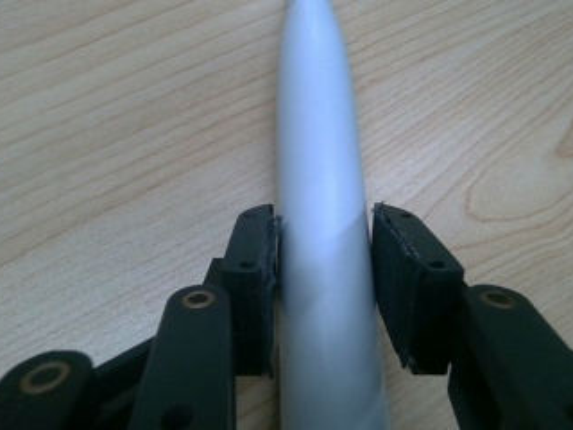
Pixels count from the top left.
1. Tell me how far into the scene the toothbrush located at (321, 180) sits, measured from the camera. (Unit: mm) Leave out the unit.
93
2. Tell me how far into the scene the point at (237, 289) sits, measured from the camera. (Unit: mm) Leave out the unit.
72
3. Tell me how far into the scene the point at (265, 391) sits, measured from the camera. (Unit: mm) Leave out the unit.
97
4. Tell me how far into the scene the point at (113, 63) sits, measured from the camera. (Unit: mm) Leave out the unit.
137
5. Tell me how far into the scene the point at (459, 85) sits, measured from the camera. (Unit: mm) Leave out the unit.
142
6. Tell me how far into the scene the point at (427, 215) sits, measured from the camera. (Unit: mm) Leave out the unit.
124
